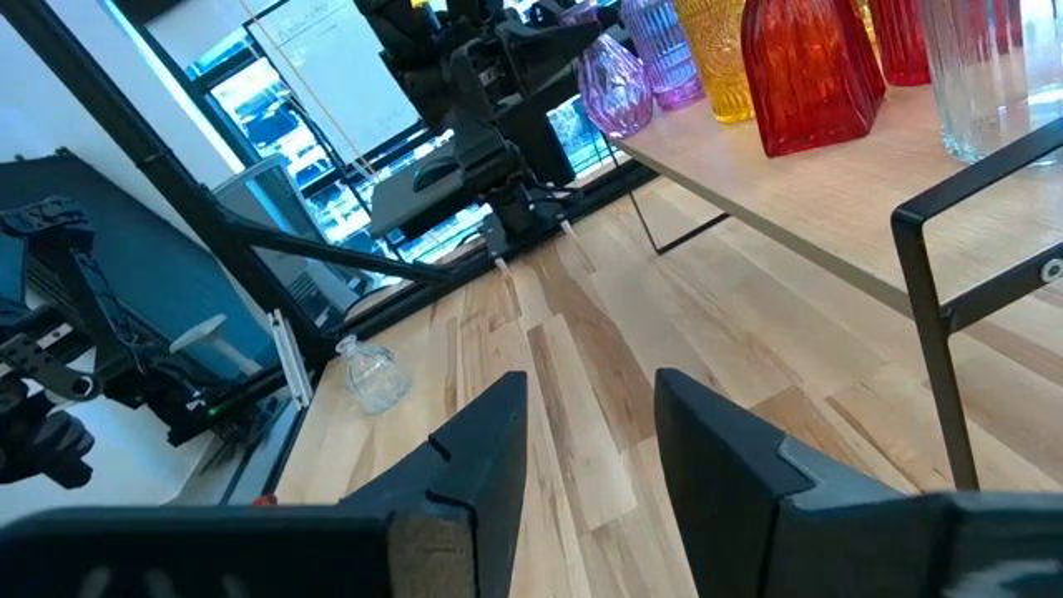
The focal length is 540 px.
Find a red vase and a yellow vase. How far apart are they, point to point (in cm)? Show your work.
Red vase: pixel (814, 73), depth ≈ 26.2 cm
Yellow vase: pixel (715, 32), depth ≈ 33.8 cm
Gap across the image ≈ 6.3 cm
Depth gap = 33.8 − 26.2 = 7.6 cm
Total distance = √(gap across the image² + depth gap²) = √(6.3² + 7.6²) = 9.9 cm
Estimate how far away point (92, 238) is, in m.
0.813
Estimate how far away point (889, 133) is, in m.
0.256
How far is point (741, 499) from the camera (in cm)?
6.9
